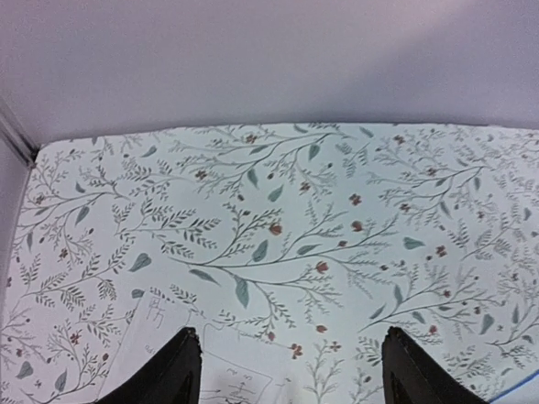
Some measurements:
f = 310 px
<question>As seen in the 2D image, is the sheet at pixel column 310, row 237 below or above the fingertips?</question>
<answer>Above.</answer>
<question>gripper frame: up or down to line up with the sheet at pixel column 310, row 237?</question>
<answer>Down.</answer>
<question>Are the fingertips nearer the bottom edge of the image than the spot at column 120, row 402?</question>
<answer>No.</answer>
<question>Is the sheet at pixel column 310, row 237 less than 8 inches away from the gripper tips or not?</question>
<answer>No.</answer>
